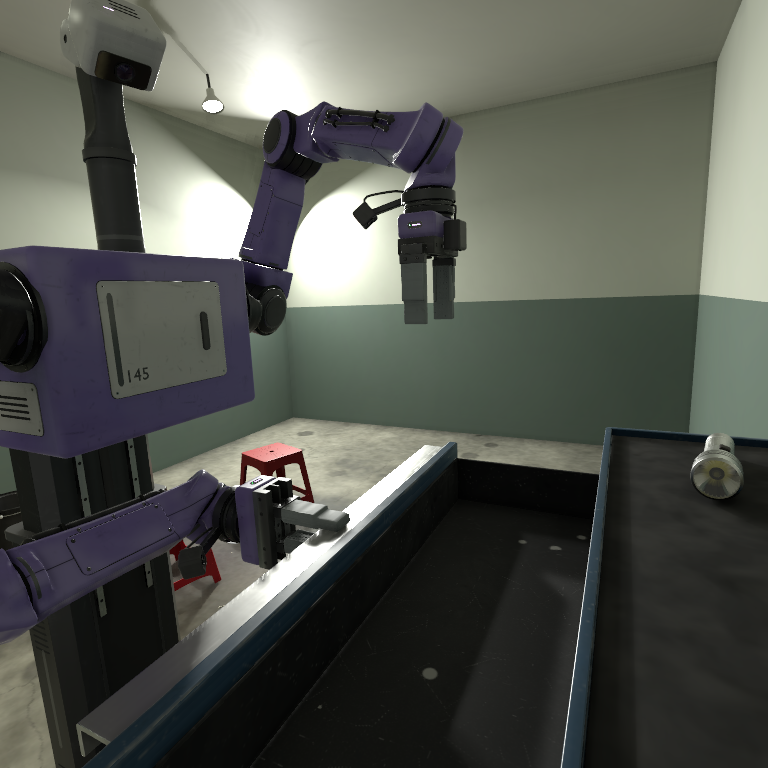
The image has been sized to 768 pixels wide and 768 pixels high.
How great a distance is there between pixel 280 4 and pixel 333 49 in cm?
47.0

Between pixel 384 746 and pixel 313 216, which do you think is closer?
pixel 384 746

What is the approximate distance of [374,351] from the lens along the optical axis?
14.223 feet

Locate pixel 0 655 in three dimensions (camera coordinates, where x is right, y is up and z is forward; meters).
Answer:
(-1.333, -0.944, 1.675)

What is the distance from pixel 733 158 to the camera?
233.7 cm

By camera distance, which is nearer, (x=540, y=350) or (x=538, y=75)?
(x=538, y=75)

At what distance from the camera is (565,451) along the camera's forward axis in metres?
3.529

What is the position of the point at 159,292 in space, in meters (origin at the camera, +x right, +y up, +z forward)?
(-0.308, 0.125, 0.660)

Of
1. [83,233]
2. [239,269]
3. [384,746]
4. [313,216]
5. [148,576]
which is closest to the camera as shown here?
[384,746]

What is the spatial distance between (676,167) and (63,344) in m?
3.681

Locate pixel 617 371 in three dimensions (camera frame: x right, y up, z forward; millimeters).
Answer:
(1691, 91, 3488)

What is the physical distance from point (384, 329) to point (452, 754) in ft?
13.009

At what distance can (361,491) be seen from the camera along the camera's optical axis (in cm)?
295.7

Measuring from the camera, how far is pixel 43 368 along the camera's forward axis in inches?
21.38

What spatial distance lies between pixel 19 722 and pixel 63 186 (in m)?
2.676

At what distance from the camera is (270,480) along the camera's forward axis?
0.580 metres

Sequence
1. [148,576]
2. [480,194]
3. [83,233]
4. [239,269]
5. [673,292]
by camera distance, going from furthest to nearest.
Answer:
[480,194] > [673,292] > [83,233] > [148,576] > [239,269]

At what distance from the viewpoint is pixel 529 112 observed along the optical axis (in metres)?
3.438

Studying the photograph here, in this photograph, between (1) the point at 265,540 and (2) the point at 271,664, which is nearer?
(2) the point at 271,664

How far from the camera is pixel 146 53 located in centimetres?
60.6

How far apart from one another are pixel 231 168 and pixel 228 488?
4026 mm

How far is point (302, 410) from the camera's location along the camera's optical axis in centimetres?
481.3

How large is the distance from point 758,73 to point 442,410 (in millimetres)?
2840
